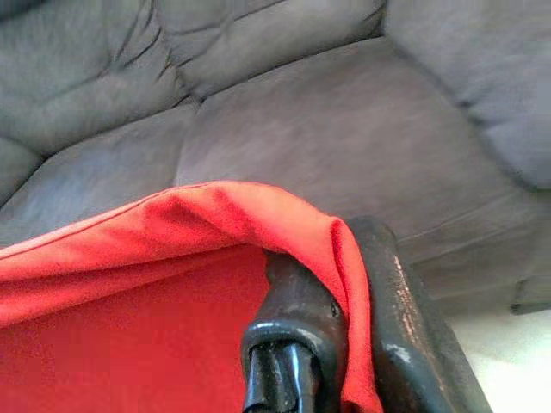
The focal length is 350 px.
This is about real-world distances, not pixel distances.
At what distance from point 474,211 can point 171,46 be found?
0.741 m

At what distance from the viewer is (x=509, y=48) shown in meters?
0.409

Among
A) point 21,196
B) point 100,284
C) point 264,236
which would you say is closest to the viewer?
point 264,236

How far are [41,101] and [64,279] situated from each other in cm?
98.4

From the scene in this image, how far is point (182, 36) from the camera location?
2.666 feet

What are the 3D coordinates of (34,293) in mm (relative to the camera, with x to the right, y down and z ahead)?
(-70, 26, 101)

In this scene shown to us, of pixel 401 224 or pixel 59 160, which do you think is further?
pixel 59 160

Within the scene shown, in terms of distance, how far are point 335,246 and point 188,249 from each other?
0.127 feet

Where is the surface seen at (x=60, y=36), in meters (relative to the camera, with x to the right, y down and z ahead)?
(-0.508, -0.393, 0.822)

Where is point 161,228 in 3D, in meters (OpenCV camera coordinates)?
(-0.027, 0.006, 0.081)

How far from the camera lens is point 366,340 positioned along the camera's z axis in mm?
57

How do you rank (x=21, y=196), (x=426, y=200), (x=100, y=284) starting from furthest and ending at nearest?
(x=21, y=196), (x=426, y=200), (x=100, y=284)

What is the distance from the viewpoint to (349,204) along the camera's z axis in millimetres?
457

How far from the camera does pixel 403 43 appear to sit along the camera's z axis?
638 mm

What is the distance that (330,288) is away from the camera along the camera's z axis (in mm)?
61

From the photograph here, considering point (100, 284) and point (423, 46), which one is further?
point (423, 46)

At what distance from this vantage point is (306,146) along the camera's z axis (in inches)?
20.70

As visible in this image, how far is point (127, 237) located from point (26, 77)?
1019mm

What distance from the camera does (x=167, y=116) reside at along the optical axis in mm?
832

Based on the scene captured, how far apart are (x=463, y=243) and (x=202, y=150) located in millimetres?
445

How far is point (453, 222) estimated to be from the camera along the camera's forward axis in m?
0.429

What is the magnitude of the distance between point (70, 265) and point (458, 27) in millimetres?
577
